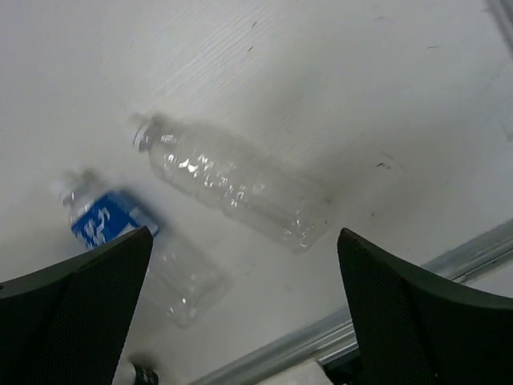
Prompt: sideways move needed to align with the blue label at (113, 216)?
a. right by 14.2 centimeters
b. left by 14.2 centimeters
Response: b

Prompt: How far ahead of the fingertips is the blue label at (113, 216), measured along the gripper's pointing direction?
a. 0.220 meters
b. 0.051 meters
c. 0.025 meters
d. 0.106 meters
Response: d

